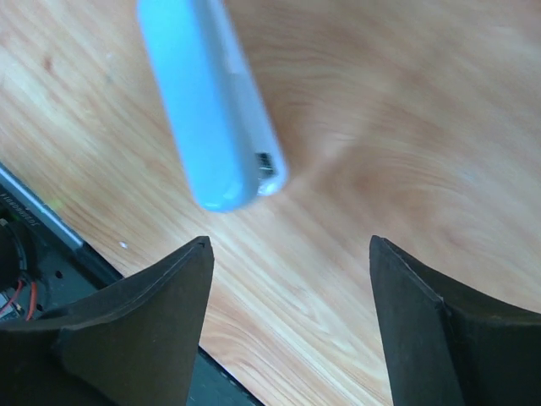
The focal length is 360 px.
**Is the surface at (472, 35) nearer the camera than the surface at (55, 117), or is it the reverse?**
Between the surface at (472, 35) and the surface at (55, 117), the one more in the foreground is the surface at (472, 35).

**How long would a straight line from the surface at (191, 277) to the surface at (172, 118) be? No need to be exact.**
The surface at (191, 277) and the surface at (172, 118) sit about 74 mm from each other.

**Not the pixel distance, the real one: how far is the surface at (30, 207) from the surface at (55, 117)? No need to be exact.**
The direct distance between the surface at (30, 207) and the surface at (55, 117) works out to 73 mm.

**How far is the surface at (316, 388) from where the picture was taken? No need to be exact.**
Measured from the camera, the surface at (316, 388) is 234 mm away.

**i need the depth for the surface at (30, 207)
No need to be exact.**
From the viewpoint of this photo, the surface at (30, 207) is 267 mm away.

